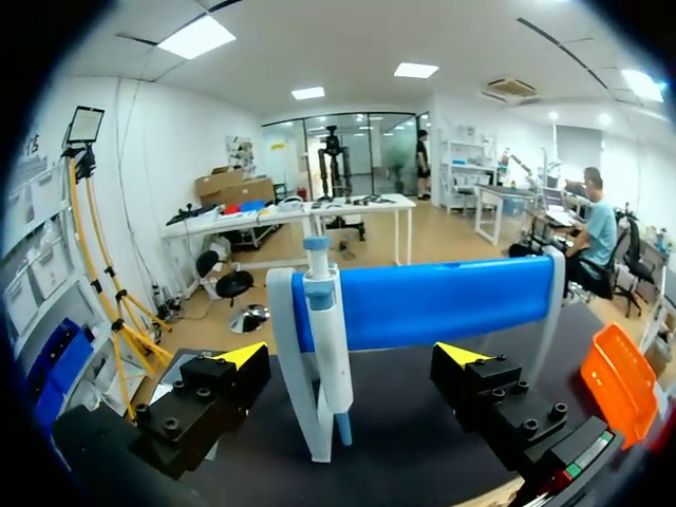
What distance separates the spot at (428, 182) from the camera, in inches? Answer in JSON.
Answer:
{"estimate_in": 191.2}
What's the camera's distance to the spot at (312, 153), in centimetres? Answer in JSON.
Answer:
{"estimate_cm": 506.5}
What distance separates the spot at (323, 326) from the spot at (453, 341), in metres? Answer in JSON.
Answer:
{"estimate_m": 0.378}
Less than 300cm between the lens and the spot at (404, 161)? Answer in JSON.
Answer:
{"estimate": false}
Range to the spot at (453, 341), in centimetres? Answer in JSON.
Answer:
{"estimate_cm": 41.5}
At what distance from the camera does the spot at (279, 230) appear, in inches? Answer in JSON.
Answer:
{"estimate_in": 144.6}
